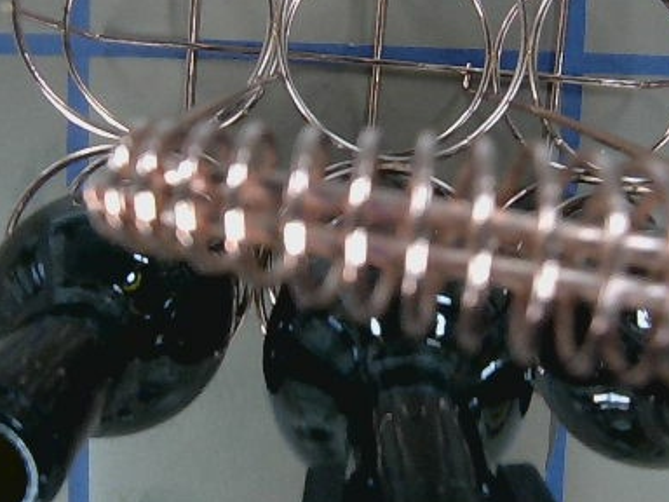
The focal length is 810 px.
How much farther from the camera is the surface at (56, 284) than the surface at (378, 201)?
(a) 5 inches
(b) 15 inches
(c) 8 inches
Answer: a
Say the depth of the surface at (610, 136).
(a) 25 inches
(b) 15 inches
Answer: b
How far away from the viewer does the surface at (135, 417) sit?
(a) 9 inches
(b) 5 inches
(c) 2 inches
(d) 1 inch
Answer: a
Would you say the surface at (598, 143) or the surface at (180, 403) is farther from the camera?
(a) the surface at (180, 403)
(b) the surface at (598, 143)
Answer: b
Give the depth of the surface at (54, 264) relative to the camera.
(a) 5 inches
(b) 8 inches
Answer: b
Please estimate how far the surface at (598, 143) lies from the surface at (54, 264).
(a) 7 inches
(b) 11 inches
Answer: b
